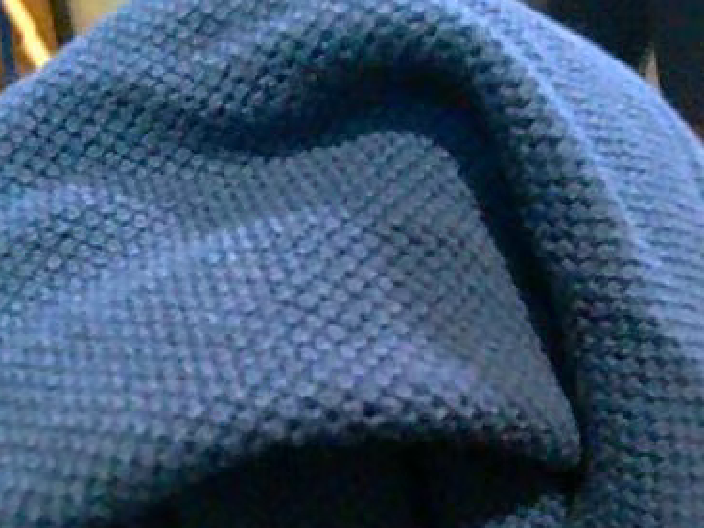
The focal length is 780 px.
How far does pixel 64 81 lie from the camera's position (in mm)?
64

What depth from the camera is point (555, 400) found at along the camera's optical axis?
0.193 feet

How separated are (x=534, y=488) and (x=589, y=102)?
0.033m

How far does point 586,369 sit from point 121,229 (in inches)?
1.48

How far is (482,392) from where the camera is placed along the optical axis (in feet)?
0.182

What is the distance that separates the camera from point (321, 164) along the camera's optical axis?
2.46 inches

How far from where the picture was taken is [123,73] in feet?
0.209

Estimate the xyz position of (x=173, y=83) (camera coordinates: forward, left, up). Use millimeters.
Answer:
(63, 14, 14)

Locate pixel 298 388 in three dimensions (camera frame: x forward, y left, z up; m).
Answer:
(0.054, 0.004, -0.009)

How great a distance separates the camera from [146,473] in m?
0.054

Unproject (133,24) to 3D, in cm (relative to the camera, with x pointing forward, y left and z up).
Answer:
(6.6, 1.8, 2.0)

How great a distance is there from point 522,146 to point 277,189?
0.019 metres

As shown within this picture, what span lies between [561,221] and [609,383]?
13 millimetres

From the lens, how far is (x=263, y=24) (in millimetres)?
63

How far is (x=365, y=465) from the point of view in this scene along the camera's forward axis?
5.9cm

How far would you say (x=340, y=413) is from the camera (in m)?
0.053
